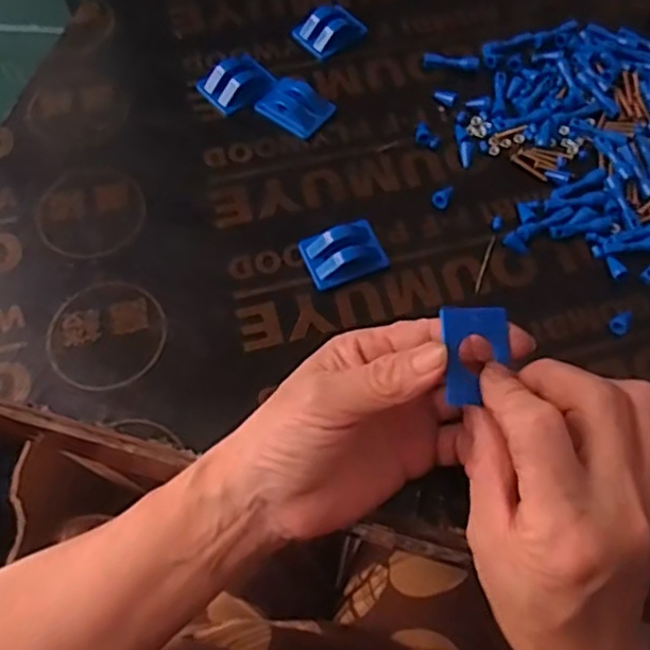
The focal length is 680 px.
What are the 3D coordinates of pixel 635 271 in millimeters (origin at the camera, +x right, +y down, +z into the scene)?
(183, -32, 390)

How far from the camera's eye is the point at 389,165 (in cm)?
42.5

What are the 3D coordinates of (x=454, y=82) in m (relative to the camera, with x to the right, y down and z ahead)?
(0.089, -0.167, 0.453)

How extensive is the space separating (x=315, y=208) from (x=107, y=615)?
24.0 centimetres

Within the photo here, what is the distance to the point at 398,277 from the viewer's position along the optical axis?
1.278ft

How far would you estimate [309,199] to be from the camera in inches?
16.21

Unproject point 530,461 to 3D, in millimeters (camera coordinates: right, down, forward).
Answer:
(74, 49, 244)

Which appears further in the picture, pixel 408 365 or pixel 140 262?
pixel 140 262

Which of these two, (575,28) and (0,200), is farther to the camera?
(575,28)

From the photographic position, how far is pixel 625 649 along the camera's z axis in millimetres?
267

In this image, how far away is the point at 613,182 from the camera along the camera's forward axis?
411 mm

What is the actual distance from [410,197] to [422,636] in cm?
31.7

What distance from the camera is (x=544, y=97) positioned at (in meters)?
0.444

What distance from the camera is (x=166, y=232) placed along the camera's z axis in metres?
0.404

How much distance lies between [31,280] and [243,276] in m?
0.118

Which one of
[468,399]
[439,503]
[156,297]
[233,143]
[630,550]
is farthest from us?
[233,143]

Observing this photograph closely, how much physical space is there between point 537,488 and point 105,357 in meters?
0.236

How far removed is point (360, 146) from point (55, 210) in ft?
0.622

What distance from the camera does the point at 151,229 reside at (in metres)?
0.404

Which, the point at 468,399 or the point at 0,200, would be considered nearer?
the point at 468,399

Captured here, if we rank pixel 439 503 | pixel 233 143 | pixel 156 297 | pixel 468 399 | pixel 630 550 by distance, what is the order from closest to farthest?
1. pixel 630 550
2. pixel 468 399
3. pixel 439 503
4. pixel 156 297
5. pixel 233 143

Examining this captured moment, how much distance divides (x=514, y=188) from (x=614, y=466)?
0.722 feet

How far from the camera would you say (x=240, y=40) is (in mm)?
466
